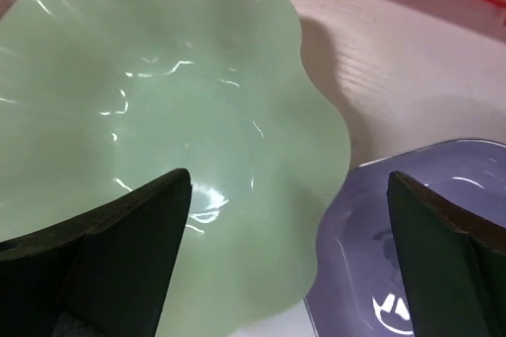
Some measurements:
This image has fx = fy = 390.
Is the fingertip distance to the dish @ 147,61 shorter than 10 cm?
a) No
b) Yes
a) No
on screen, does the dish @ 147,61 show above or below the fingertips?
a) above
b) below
a) above
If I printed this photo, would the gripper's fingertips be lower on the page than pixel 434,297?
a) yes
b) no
b) no
